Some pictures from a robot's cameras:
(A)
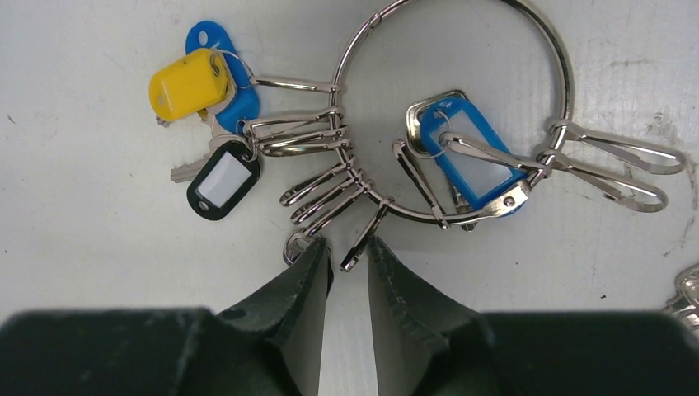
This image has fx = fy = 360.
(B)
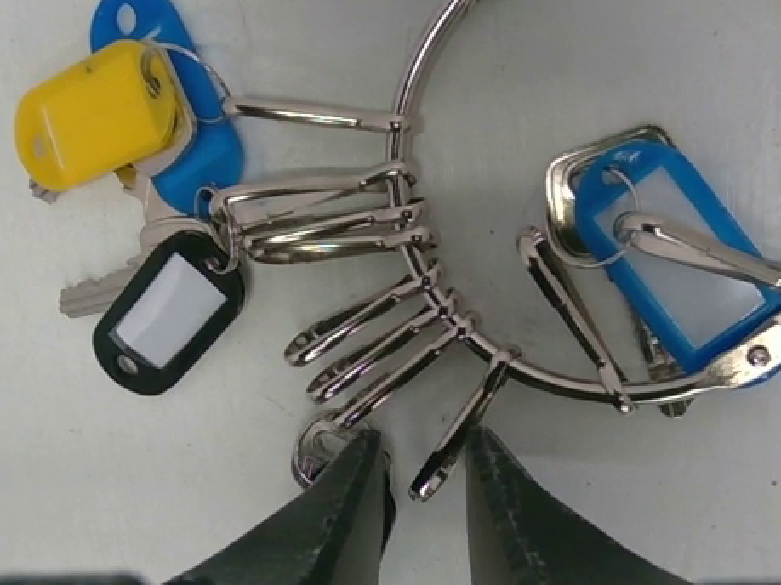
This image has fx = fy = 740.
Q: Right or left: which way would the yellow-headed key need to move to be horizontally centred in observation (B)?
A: Right
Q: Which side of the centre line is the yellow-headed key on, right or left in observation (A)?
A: Left
